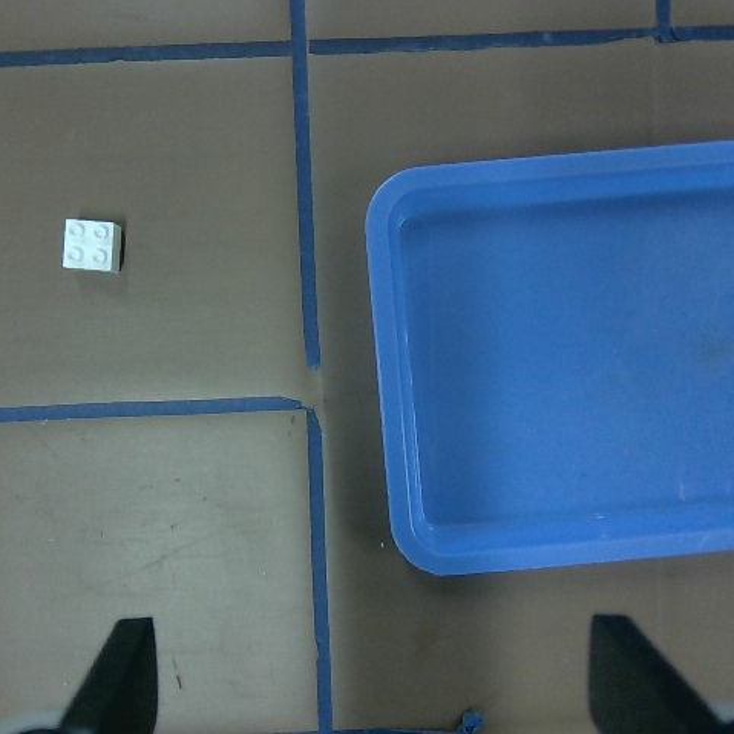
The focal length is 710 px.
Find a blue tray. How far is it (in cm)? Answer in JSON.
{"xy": [590, 342], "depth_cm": 48.8}
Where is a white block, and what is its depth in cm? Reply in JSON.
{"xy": [91, 242], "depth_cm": 46.9}
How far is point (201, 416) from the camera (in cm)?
49.2
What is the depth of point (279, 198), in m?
0.483
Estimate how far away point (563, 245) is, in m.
0.484
